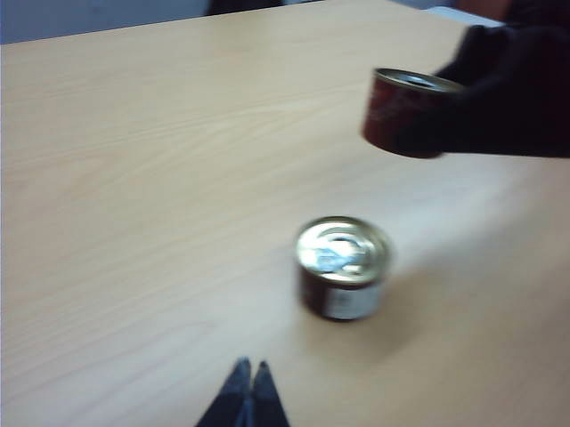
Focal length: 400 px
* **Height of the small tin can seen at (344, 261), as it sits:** 3.8 cm.
